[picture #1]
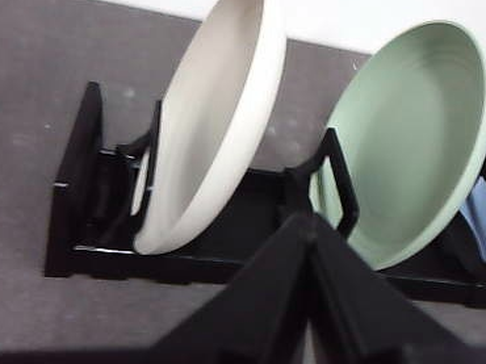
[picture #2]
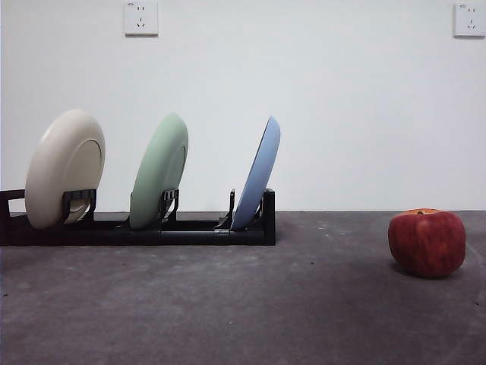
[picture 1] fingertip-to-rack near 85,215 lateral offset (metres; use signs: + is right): -0.16
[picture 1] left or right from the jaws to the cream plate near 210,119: left
